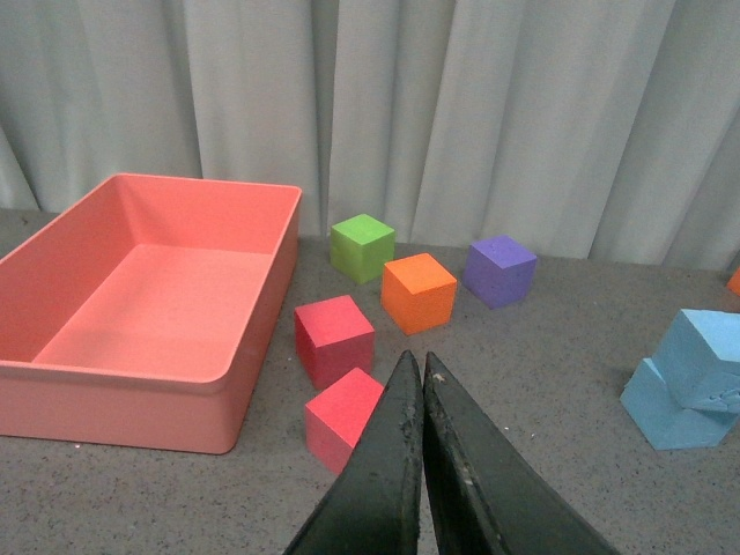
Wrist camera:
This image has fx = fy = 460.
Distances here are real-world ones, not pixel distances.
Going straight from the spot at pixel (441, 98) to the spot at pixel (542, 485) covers 55.4 cm.
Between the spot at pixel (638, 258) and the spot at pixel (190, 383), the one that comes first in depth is the spot at pixel (190, 383).
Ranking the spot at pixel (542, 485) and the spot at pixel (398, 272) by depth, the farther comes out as the spot at pixel (398, 272).
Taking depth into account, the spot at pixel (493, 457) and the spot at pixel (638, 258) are 72.3 cm apart.
